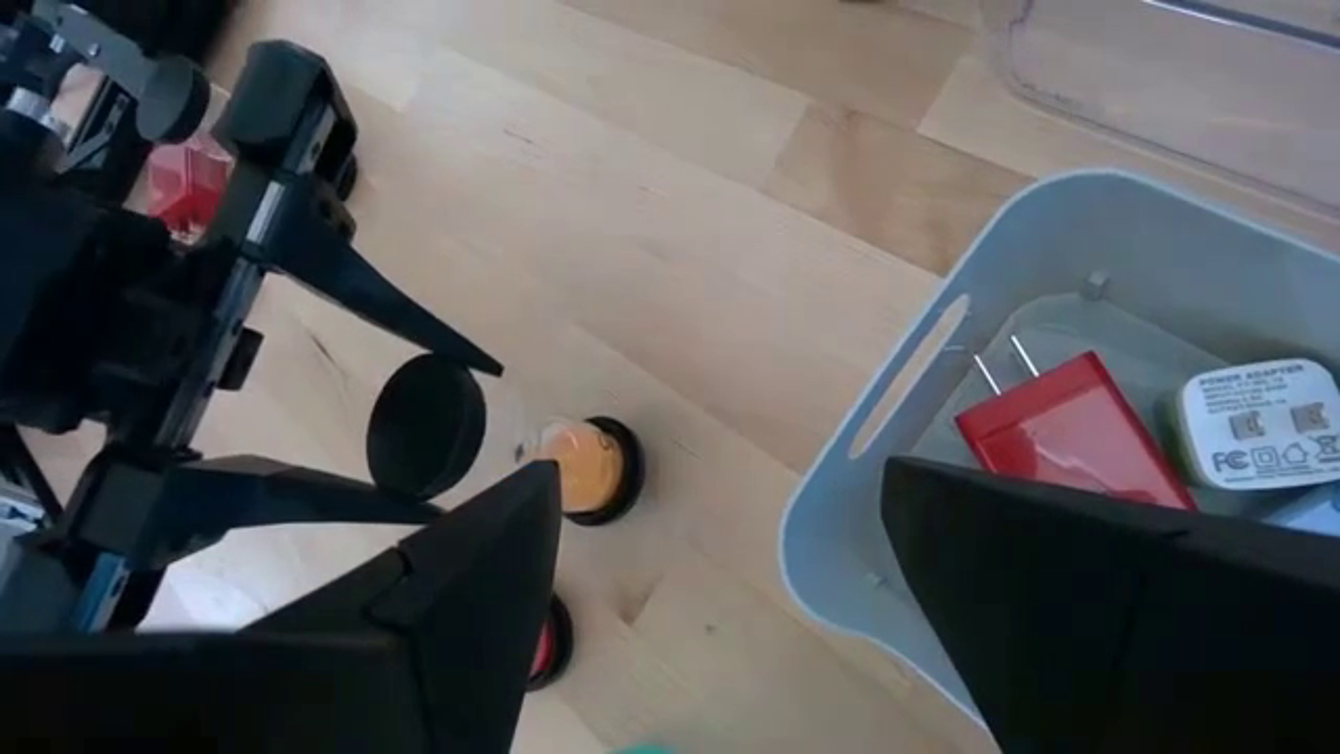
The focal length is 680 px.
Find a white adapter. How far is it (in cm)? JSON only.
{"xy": [1263, 426], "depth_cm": 17.1}
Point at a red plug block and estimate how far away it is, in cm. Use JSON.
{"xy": [1068, 428], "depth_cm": 20.3}
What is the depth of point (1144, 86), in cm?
23.8
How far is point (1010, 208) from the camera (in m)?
0.174
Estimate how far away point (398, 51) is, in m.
0.420
